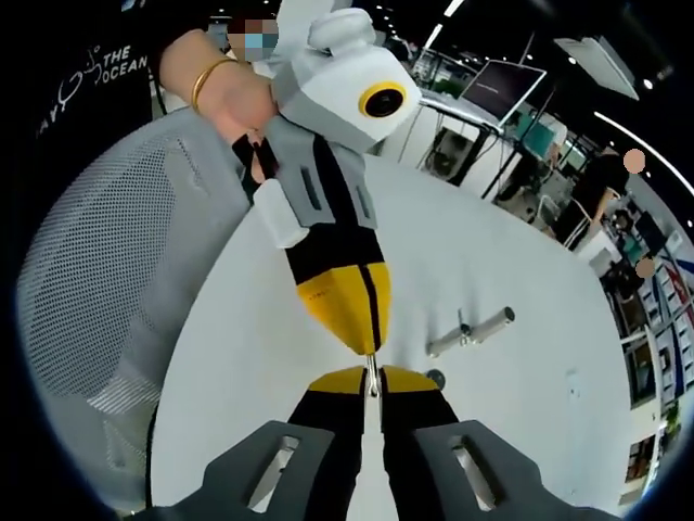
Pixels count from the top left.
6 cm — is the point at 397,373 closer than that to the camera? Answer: No
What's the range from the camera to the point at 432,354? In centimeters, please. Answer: 22.6 cm
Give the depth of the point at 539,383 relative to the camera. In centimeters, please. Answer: 23.4 cm
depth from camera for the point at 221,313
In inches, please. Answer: 7.7 in
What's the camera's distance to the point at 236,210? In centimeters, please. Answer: 27.2 cm
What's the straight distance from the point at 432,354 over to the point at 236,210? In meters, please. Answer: 0.300 m
